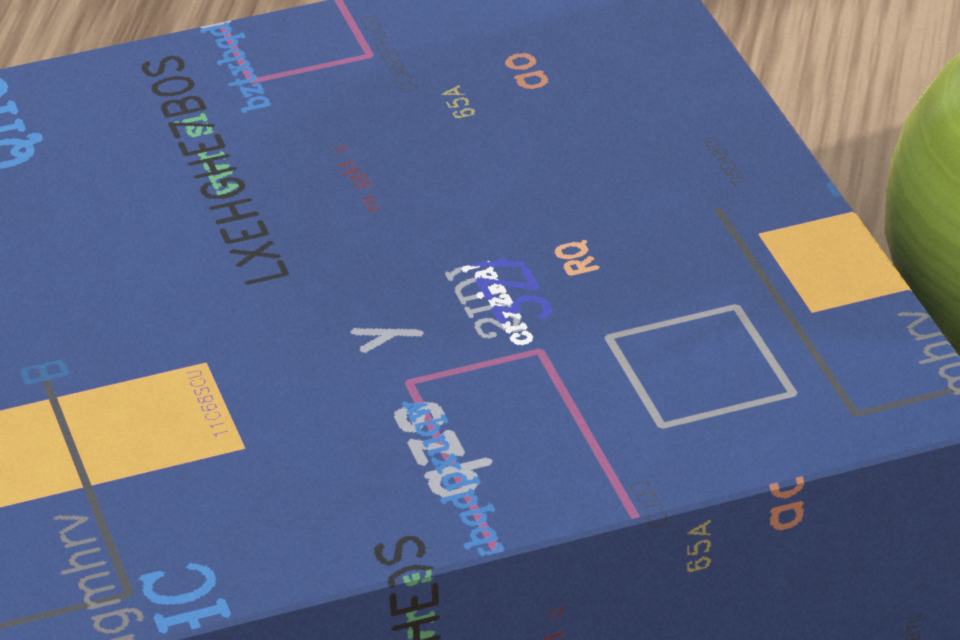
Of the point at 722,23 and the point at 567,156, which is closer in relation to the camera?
the point at 567,156

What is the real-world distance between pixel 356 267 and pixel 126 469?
2.75 inches

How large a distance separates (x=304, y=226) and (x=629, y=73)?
8.1 centimetres

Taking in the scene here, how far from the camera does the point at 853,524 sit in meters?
0.64

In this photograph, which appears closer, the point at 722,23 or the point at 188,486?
the point at 188,486

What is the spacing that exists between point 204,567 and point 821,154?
0.763ft

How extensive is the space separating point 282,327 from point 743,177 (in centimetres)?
9.8

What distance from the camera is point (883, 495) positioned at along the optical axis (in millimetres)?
642

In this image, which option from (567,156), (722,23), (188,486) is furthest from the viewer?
(722,23)

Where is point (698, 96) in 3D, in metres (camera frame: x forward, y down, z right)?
(0.728, -0.045, 0.044)

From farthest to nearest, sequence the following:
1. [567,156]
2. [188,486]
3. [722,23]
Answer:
[722,23]
[567,156]
[188,486]

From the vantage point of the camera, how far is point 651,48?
742mm

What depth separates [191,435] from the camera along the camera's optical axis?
64.8 centimetres

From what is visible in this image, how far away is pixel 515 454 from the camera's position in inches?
25.24

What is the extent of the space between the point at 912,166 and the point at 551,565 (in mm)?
127

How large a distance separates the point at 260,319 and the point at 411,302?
0.03 m

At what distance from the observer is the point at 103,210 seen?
2.308 ft

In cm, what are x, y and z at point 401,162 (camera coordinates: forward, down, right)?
(71.3, -3.1, -1.5)

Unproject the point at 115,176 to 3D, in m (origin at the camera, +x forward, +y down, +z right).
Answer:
(0.713, -0.028, -0.072)

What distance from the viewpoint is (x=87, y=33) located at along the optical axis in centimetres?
85.0

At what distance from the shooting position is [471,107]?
72.7 centimetres

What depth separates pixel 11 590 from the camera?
0.62 metres
